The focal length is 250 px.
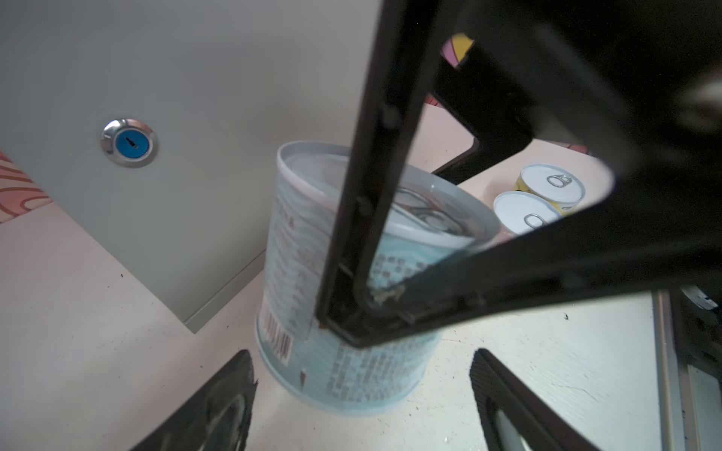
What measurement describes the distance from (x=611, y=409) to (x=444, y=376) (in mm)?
141

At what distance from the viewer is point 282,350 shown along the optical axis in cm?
7.7

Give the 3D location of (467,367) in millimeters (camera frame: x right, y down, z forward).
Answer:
(97, 127, 235)

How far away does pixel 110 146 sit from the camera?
0.14 meters

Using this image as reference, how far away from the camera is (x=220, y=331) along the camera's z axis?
0.25 metres

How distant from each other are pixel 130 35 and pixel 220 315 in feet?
0.74

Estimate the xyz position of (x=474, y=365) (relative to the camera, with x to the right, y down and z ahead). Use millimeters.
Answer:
(40, 49, 92)

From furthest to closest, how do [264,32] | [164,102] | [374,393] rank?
[264,32], [164,102], [374,393]

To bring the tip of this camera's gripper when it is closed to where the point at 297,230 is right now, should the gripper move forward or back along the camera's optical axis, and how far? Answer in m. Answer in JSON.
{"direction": "back", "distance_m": 0.031}

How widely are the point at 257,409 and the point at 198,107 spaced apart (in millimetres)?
224

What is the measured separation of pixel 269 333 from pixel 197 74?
0.559 feet

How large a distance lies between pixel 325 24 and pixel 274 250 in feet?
0.81

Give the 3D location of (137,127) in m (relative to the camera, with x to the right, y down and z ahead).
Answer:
(-0.134, -0.052, 0.149)

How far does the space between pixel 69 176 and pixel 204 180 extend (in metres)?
0.07

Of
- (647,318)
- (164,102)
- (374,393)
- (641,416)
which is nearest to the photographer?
(374,393)

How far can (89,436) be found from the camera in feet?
0.64

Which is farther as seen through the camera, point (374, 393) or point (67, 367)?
point (67, 367)

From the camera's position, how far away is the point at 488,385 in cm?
8.0

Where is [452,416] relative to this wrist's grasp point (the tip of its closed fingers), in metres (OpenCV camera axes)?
(0.075, 0.101, 0.116)

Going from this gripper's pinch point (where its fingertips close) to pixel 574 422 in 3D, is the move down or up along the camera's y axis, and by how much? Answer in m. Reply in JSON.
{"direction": "down", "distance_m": 0.106}

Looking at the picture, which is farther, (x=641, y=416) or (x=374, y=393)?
(x=641, y=416)

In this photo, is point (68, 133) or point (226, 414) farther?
point (68, 133)

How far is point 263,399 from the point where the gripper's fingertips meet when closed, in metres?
0.17

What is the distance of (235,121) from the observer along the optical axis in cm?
20.1

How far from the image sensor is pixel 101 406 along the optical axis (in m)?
0.21

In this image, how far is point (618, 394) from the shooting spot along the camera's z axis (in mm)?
223

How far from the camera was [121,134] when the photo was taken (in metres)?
0.14
